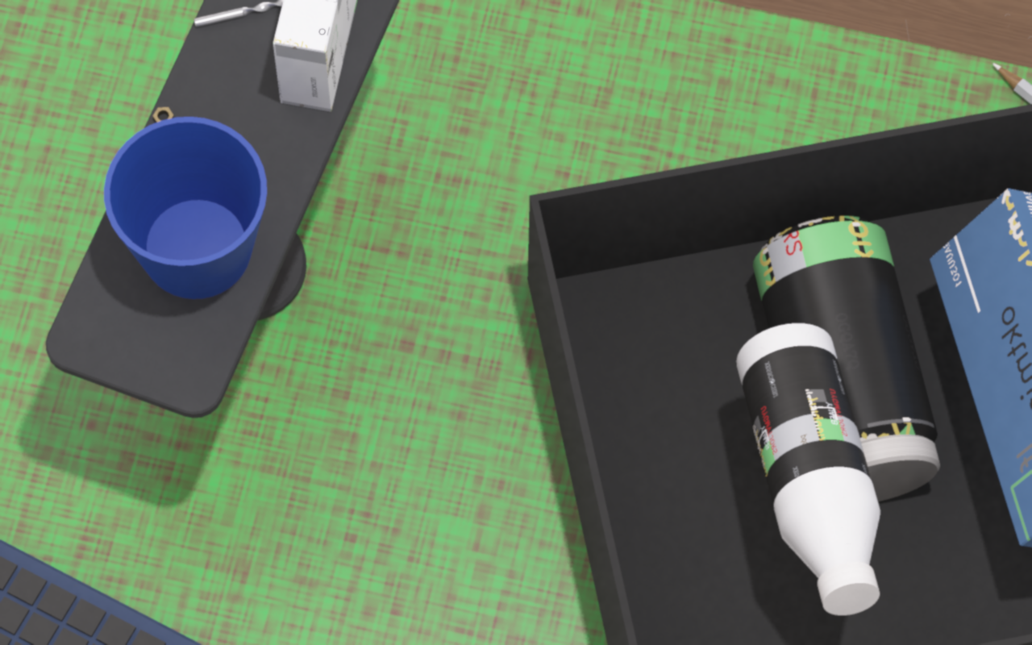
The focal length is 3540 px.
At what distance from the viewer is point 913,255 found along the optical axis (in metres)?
2.048

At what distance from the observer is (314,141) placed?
190.7 cm

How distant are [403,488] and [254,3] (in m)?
0.286

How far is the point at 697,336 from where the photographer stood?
2.029 m

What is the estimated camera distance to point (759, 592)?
1.972 m

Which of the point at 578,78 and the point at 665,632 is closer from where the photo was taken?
the point at 665,632

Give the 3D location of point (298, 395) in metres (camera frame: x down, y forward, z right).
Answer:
(0.042, 2.017, -0.124)

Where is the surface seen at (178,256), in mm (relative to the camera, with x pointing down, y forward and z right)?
(-35, 1877, -179)

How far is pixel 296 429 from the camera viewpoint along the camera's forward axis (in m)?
2.009

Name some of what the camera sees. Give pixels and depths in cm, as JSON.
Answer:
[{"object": "bottle", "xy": [813, 459], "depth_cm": 185.6}, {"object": "jar", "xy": [866, 336], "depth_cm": 194.7}]

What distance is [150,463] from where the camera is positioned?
2.001 meters

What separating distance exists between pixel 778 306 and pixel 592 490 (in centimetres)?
17.0

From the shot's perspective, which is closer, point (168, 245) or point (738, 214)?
point (168, 245)

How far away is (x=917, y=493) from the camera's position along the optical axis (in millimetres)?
1994

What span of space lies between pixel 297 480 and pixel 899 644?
350mm

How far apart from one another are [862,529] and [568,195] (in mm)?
251

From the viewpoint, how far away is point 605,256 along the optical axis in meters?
2.026
